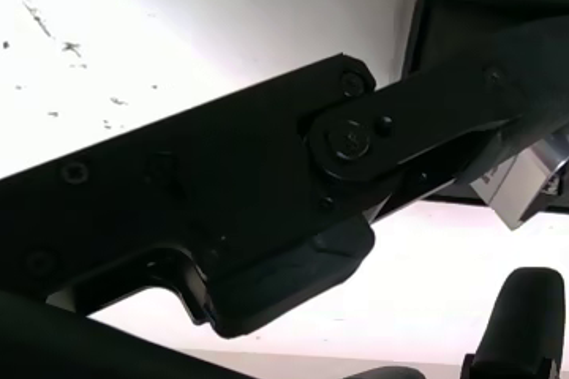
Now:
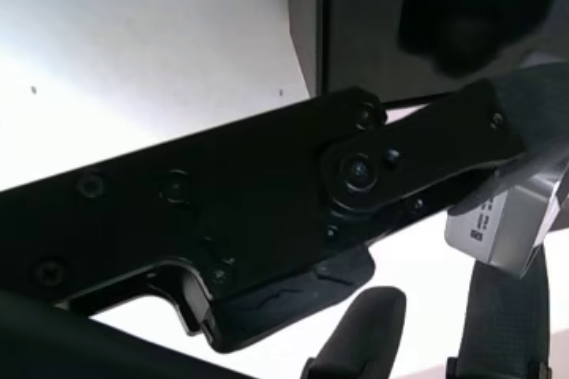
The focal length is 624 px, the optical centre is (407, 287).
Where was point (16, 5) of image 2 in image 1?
[154, 28]
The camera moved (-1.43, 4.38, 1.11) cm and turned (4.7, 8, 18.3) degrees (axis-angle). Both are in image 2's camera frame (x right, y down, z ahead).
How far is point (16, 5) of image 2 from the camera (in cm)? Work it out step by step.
In image 1: (154, 28)
Lens distortion: small
Corrected for the turn = (154, 28) rotated by (-4.7, -8, -18.3) degrees = (-11, 178)
Parallax in y = 178 − 5 = 173 px
Pixels from centre = 178 − 287 = -109 px
Depth = (focal length × move down − pixels from centre × move ahead) / parallax = (624 × 4.38 − (-109) × 1.11) / 173 = (2733.12 − (-120.99)) / 173 = 2854.11 / 173 = 16.5 cm
